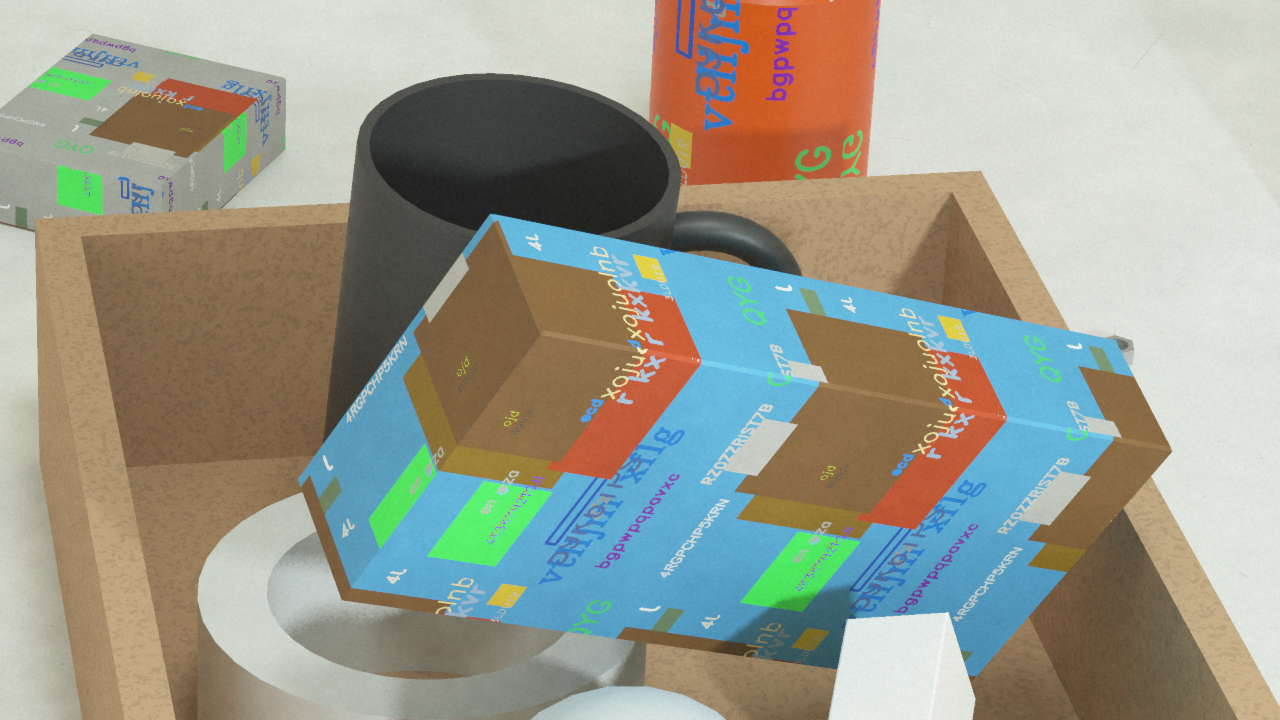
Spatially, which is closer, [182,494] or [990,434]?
[990,434]

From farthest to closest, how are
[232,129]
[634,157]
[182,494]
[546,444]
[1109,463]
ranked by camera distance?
1. [232,129]
2. [182,494]
3. [634,157]
4. [1109,463]
5. [546,444]

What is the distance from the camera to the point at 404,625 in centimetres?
117.7

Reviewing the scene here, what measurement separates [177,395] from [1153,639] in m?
0.29

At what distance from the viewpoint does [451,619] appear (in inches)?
46.31

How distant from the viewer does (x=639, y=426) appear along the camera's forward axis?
1.01m

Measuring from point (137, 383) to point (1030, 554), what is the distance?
27.9 cm

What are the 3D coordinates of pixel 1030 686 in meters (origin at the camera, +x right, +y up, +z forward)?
(0.100, -0.084, 1.191)

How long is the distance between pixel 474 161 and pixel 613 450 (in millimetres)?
172

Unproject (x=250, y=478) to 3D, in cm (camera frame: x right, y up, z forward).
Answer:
(-10.6, -3.2, 126.2)

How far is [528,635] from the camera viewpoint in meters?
1.17

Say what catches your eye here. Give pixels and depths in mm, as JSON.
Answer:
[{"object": "box", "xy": [720, 454], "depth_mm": 1026}]

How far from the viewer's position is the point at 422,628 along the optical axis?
117.8 cm

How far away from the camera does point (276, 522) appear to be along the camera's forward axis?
1153 millimetres

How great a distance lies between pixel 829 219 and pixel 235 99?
0.746 feet

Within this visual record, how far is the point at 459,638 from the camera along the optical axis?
1.18 m

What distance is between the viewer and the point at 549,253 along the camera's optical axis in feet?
3.27

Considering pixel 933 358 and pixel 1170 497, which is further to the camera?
pixel 1170 497
